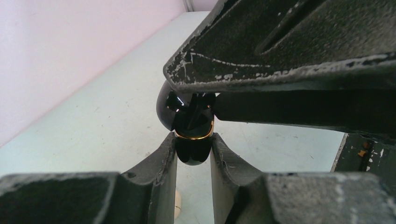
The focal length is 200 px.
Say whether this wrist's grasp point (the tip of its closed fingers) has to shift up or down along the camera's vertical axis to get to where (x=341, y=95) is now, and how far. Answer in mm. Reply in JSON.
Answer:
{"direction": "up", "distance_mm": 26}

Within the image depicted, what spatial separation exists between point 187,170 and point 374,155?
0.26m

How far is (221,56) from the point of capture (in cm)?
6.7

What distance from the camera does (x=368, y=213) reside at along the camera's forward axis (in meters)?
0.03

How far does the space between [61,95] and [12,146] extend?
0.601 feet

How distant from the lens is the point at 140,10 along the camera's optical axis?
738 mm

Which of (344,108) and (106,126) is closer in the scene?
(344,108)

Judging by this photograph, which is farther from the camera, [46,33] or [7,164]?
[46,33]

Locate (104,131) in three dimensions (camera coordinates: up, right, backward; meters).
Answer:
(-0.043, -0.218, -0.458)

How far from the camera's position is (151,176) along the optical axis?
7.3 centimetres

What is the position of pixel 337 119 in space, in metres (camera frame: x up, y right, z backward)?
(-0.003, 0.065, -0.094)

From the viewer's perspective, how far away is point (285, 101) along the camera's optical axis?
0.10m

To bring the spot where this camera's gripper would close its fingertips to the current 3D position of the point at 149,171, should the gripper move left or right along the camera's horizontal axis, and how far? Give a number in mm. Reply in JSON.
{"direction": "left", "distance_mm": 17}

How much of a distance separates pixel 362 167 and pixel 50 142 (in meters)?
0.62

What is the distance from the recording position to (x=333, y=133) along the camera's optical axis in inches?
11.63

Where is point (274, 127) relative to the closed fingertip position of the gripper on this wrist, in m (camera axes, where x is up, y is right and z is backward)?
(-0.007, 0.127, -0.182)

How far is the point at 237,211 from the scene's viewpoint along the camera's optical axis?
0.191 ft

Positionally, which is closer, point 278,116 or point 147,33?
point 278,116

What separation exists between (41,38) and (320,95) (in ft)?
2.29

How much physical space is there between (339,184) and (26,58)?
72.0 centimetres

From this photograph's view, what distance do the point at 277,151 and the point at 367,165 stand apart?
107mm

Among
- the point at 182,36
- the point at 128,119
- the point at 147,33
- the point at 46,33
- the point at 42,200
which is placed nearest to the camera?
the point at 42,200

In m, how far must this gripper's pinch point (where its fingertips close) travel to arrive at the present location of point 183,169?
0.19

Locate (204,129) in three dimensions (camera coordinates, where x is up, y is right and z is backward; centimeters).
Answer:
(-0.9, 0.3, -10.8)

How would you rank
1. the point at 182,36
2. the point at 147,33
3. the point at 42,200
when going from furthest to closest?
the point at 147,33 > the point at 182,36 > the point at 42,200

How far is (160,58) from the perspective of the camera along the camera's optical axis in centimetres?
63.5

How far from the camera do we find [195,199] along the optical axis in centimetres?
28.6
